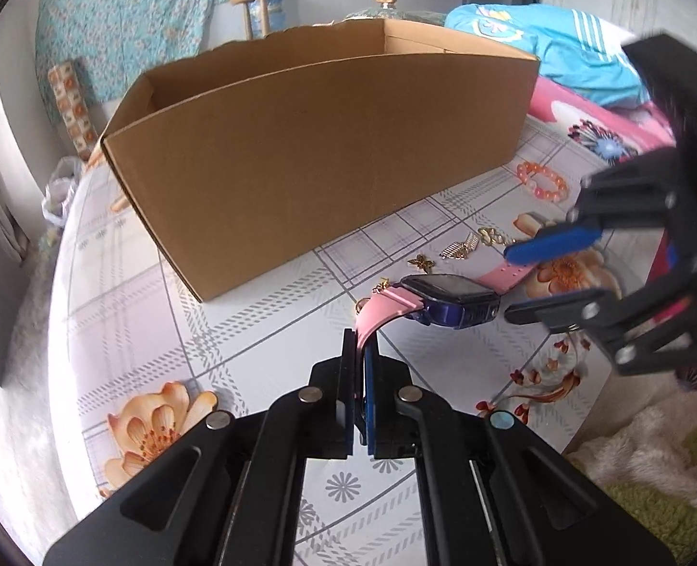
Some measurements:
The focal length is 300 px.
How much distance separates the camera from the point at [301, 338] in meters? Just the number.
0.156
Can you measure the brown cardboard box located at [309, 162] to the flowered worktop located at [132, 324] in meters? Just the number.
0.157
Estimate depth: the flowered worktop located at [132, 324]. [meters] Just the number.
0.160
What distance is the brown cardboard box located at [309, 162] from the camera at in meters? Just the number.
0.137
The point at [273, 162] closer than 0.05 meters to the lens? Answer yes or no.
No
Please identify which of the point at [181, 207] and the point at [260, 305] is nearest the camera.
point at [181, 207]
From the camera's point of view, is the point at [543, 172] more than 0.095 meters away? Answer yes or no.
Yes
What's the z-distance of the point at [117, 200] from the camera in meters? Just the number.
0.246
